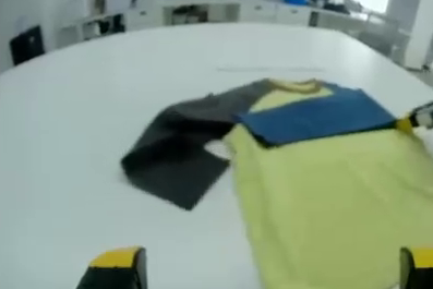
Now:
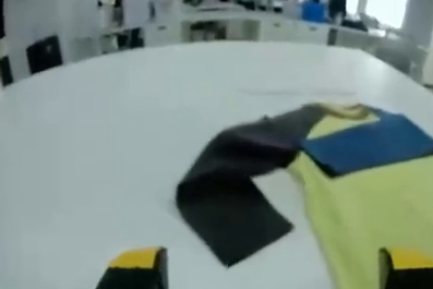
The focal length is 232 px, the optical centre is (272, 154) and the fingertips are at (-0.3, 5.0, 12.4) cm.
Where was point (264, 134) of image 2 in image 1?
[207, 109]
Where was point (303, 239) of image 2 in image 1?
[227, 207]
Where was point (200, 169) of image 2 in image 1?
[143, 142]
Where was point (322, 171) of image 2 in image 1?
[256, 142]
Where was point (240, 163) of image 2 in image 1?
[180, 135]
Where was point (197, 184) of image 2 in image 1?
[139, 157]
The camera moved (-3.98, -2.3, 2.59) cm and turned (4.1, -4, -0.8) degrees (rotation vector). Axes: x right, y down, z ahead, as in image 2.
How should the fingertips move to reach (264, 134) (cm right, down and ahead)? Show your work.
In image 1: (207, 109)
Lens distortion: too large to triangulate
Depth by eye ~ 36.8 cm
Right of the camera = (x - centre x) * depth / focal length = (264 - 272) * 36.8 / 232 = -1.3 cm
Down from the camera = (y - centre y) * depth / focal length = (134 - 154) * 36.8 / 232 = -3.2 cm
From the fingertips = (right, down, depth) - fingertips = (-1.3, -3.2, 36.8) - (-0.3, 5.0, 12.4) = (-1.0, -8.2, 24.4) cm
Between the fingers? no
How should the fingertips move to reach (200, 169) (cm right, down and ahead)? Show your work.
In image 1: (143, 142)
Lens distortion: too large to triangulate
Depth by eye ~ 28.7 cm
Right of the camera ~ -9.2 cm
Down from the camera ~ 1.9 cm
From the fingertips = (right, down, depth) - fingertips = (-9.2, 1.9, 28.7) - (-0.3, 5.0, 12.4) = (-8.9, -3.1, 16.3) cm
Between the fingers? no
